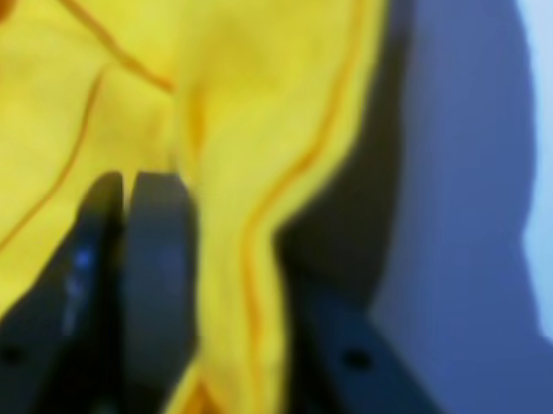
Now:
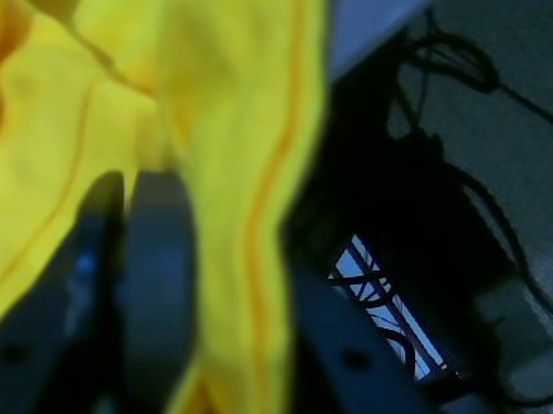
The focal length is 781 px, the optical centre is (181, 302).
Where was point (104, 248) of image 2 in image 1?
on the gripper
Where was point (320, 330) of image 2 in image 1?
on the gripper
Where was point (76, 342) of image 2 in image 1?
on the gripper
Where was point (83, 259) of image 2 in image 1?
on the gripper
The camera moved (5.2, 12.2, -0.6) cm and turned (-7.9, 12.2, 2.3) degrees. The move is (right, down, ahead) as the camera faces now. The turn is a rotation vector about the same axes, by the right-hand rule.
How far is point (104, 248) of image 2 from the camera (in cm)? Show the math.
Match in image 1: it moves with the camera, so can't triangulate
Depth ≈ 9.8 cm
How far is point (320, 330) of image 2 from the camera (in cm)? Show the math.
Match in image 1: it moves with the camera, so can't triangulate
Depth ≈ 8.6 cm
